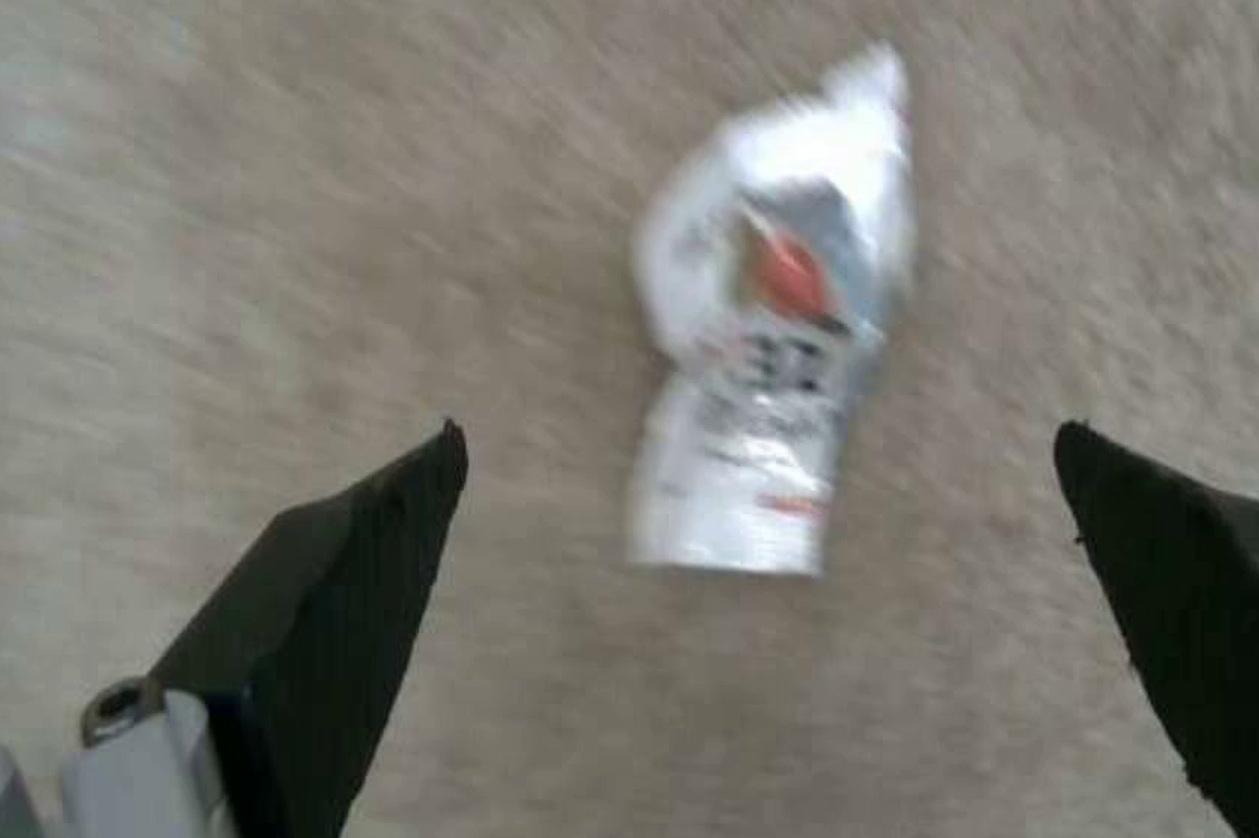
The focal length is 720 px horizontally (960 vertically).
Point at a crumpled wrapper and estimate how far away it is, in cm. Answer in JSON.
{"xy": [773, 327], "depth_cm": 17.2}
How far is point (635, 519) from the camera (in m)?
0.190
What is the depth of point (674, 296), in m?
0.177
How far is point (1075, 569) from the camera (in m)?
0.177
